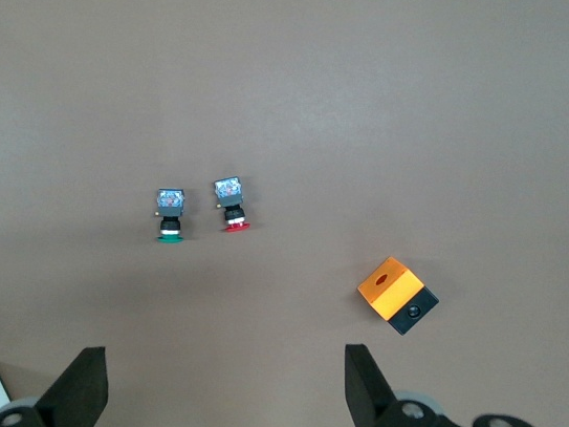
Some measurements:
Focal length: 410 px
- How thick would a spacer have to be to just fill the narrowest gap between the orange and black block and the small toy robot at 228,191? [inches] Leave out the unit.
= 7.4
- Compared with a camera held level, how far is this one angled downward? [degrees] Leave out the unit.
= 81
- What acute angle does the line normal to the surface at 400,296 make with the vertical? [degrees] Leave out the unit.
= 2
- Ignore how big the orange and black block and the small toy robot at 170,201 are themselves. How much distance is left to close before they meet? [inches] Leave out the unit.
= 10.7
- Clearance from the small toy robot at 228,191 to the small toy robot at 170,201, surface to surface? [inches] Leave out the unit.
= 1.8
